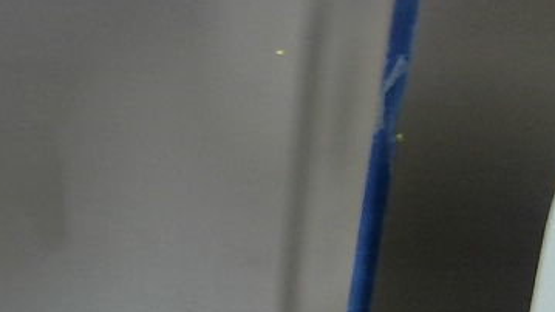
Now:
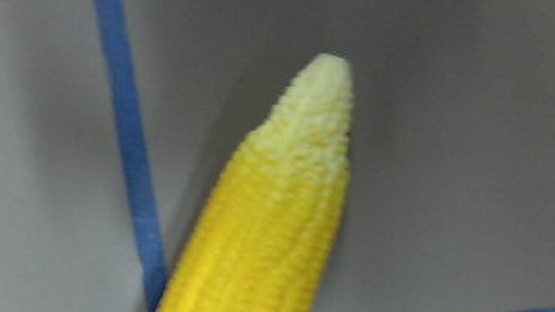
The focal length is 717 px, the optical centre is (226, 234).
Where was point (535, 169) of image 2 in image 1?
[111, 296]
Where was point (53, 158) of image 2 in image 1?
out of view
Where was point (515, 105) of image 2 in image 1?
[94, 223]
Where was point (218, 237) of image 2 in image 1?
out of view
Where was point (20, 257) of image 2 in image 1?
out of view
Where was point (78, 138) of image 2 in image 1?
out of view
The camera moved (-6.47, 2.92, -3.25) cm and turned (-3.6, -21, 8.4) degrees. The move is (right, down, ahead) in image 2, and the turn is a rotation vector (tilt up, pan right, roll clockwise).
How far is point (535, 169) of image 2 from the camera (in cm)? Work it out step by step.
Match in image 1: (111, 296)
Lens distortion: small
Without the rotation = (111, 296) rotated by (3.6, 21, -8.4) degrees = (383, 248)
Shift in x = 383 − 535 = -152 px
Pixels from centre = 383 − 226 = 157 px
Depth = (focal length × move right − pixels from centre × move ahead) ÷ shift = (717 × (-6.47) − 157 × (-3.25)) ÷ (-152) = (-4638.99 − (-510.25)) ÷ (-152) = -4128.74 ÷ (-152) = 27.2 cm
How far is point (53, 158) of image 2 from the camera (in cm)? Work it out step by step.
Match in image 1: out of view, so can't triangulate
Estimated depth ≈ 26.6 cm
